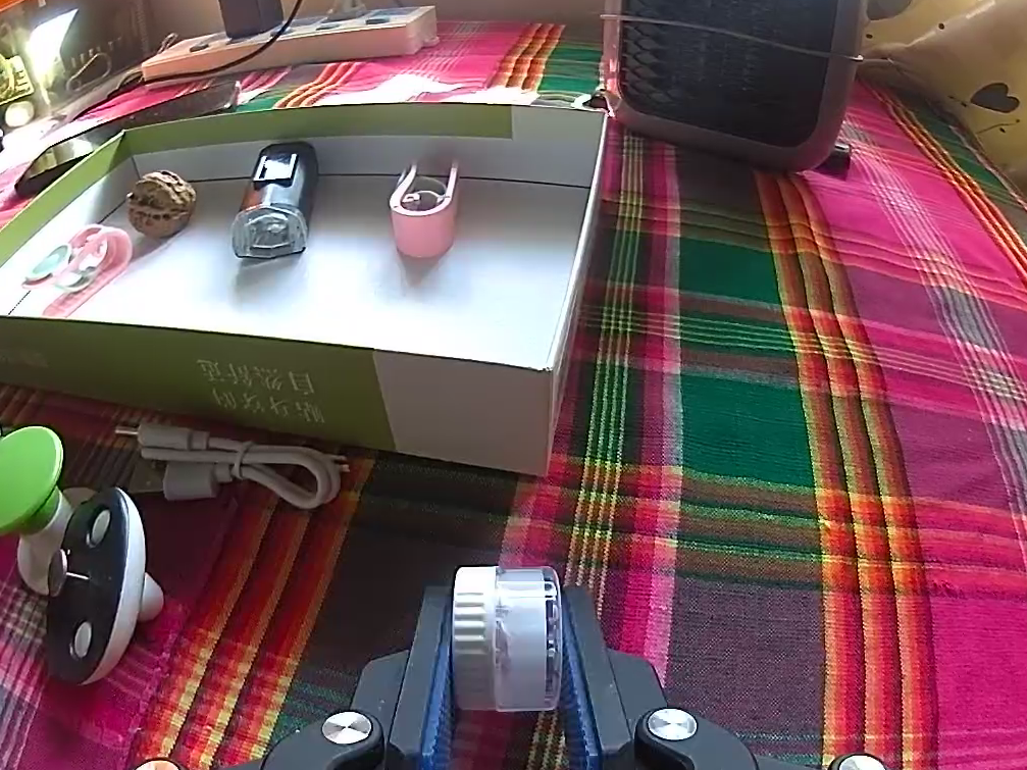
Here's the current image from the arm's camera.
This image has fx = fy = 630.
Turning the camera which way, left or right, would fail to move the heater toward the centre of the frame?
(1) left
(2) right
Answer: (1)
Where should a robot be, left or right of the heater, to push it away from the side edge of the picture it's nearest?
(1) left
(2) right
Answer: (2)
